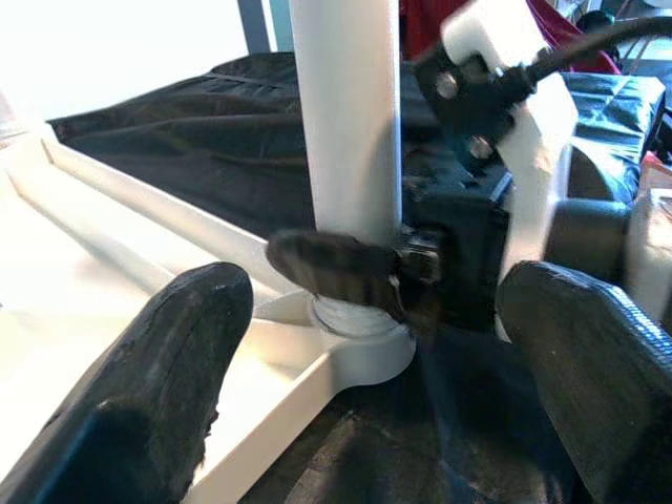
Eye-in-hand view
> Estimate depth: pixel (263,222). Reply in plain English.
31.3 cm or so.
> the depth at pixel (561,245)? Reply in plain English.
It's roughly 13.2 cm from the lens.
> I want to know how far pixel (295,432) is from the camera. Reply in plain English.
Somewhere near 17.1 cm.
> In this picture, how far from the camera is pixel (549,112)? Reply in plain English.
It's roughly 12.1 cm from the lens.
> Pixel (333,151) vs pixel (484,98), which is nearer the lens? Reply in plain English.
Pixel (484,98) is the nearer one.
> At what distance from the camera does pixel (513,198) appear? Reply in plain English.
Estimated at 13.0 cm.
